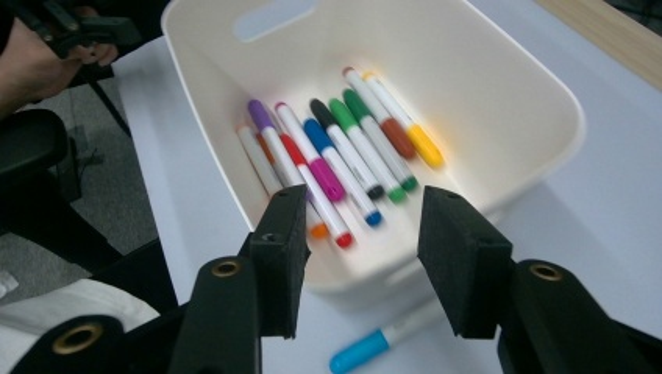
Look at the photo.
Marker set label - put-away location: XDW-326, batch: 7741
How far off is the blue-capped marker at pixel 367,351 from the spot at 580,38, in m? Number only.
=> 0.400
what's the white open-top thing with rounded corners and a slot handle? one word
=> Bin
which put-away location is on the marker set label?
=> The put-away location is XDW-326.
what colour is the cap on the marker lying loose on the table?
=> The cap is light blue.
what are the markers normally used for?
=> They're used for drawing or writing in colour.
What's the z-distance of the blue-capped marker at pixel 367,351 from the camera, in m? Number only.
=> 0.253
